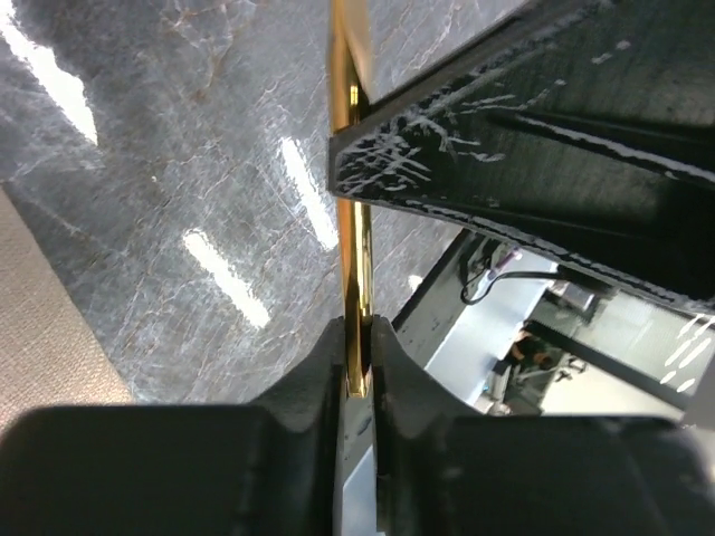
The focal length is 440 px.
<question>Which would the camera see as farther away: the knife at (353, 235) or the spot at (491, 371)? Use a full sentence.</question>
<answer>Looking at the knife at (353, 235) and the spot at (491, 371), the one further back is the spot at (491, 371).</answer>
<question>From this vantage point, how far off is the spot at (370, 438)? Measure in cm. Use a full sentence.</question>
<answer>The spot at (370, 438) has a depth from the camera of 41.1 cm.</answer>
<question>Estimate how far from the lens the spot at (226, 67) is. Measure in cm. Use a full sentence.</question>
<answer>The depth of the spot at (226, 67) is 13.8 cm.</answer>
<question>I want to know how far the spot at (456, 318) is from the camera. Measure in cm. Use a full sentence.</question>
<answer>The spot at (456, 318) is at a depth of 47.8 cm.</answer>
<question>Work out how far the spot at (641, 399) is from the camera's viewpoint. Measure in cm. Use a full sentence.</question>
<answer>From the viewpoint of this photo, the spot at (641, 399) is 345.1 cm away.</answer>
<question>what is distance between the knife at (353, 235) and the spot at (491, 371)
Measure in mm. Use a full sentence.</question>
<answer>The segment joining the knife at (353, 235) and the spot at (491, 371) has a length of 798 mm.</answer>
